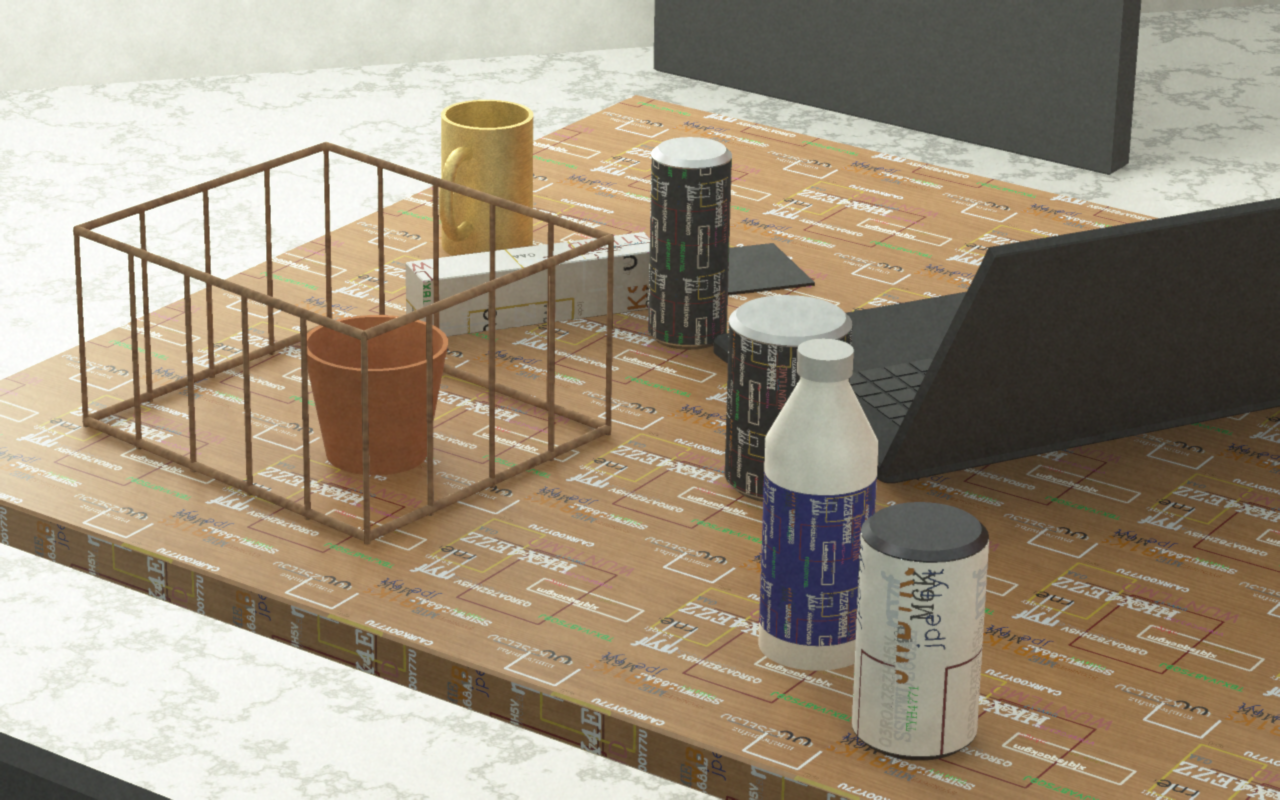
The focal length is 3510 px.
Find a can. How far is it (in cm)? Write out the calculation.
Position in the image: (919, 630)
Opposite edges: (914, 760), (926, 502)
Size in pixels = √((926 - 914)² + (760 - 502)²) = 258 px
True size ≈ 13.4 cm
Depth = focal length · true size / size in pixels = 3510 · 13.4 / 258 = 182.3 cm
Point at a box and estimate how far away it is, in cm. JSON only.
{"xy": [530, 292], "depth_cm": 236.1}
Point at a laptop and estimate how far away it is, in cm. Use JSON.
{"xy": [1076, 343], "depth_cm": 209.6}
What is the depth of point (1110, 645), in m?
1.955
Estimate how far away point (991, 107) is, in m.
4.662
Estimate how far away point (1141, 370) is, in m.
2.156
